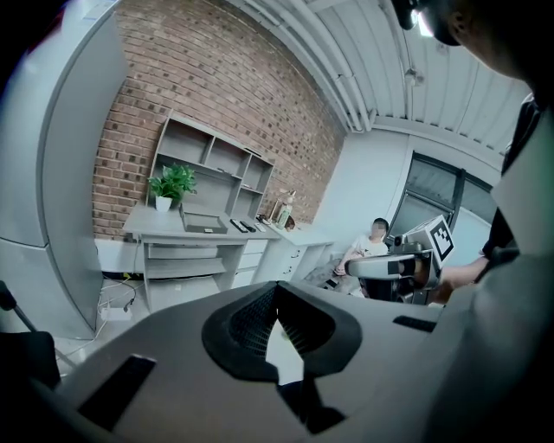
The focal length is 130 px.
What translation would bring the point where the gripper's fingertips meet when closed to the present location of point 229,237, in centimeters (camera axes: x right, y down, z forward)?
(-28.5, 5.5, 65.7)

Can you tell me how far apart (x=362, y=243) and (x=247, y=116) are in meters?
1.846

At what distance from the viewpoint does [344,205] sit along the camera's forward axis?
6.583 feet

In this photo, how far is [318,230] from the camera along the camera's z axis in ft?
6.535

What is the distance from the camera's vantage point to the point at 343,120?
174.0cm

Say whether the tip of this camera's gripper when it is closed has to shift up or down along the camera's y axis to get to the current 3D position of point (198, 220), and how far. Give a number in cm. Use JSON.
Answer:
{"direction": "up", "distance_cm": 5.1}

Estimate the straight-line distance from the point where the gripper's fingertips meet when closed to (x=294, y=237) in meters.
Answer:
1.096

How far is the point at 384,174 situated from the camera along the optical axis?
1607 millimetres

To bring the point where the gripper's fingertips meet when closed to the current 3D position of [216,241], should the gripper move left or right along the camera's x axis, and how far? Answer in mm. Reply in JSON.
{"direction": "left", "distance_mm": 352}

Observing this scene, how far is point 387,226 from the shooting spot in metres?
1.342

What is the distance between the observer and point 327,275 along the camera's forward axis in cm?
129.5

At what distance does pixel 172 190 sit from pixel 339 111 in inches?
93.67

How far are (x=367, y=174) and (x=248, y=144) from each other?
1.872 metres

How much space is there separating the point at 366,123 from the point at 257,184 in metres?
1.874

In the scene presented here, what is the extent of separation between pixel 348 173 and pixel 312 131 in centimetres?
100.7

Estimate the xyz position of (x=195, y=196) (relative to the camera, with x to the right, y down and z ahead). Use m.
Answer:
(-0.635, -0.182, 0.935)

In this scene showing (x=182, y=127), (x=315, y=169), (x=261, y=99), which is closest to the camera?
(x=182, y=127)

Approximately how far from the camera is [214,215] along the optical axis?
82.6 centimetres

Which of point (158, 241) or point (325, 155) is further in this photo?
point (325, 155)

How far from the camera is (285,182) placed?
4.972 ft

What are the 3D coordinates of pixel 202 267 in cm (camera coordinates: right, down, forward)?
(-61.6, 40.5, 98.1)

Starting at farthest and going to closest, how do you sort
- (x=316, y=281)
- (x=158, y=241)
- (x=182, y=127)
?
(x=316, y=281)
(x=182, y=127)
(x=158, y=241)

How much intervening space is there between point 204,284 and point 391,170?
2.882m

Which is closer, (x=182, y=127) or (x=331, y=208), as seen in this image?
(x=182, y=127)

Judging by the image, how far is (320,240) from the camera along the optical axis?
1.475m

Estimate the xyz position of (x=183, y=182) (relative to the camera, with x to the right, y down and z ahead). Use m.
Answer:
(-0.508, -0.203, 0.619)

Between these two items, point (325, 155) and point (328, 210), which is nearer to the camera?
point (325, 155)
